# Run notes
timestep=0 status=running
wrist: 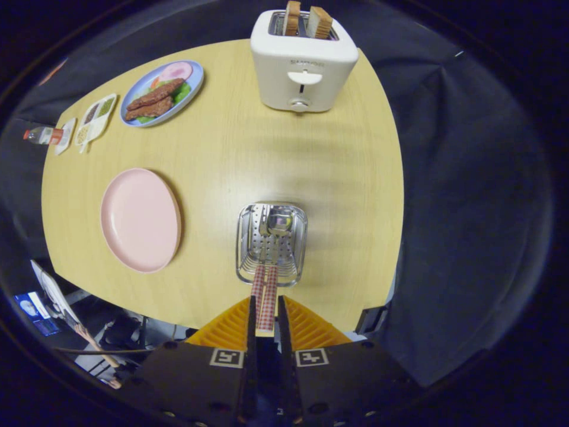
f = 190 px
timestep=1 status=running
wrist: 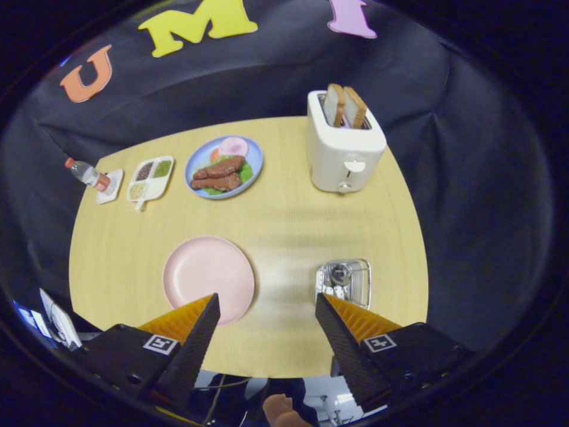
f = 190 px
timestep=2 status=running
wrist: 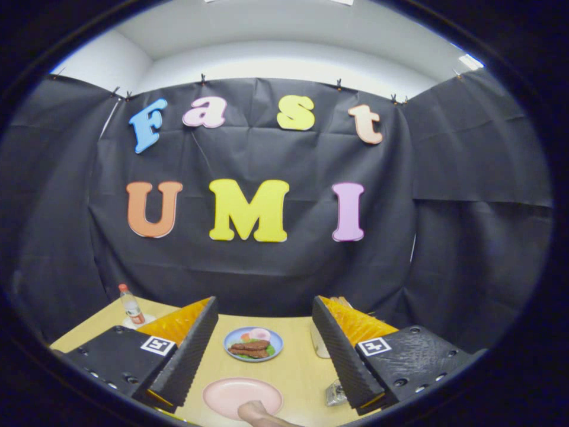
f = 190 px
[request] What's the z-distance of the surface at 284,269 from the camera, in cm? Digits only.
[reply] 79.7
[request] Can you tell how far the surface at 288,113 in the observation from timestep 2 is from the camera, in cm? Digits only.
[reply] 78.9
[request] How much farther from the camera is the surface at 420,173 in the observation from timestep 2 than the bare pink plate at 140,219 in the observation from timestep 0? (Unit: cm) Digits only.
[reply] 49.2
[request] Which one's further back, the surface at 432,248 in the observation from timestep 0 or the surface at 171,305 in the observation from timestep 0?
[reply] surface at 432,248 in the observation from timestep 0
